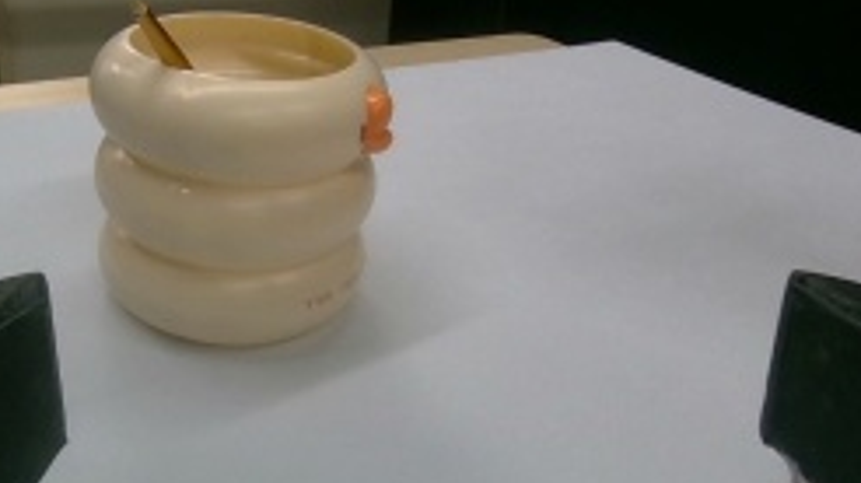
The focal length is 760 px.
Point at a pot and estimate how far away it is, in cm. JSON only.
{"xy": [236, 176], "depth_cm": 23.6}
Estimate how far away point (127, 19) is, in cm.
160.0
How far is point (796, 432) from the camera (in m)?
0.080
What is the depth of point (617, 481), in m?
0.242
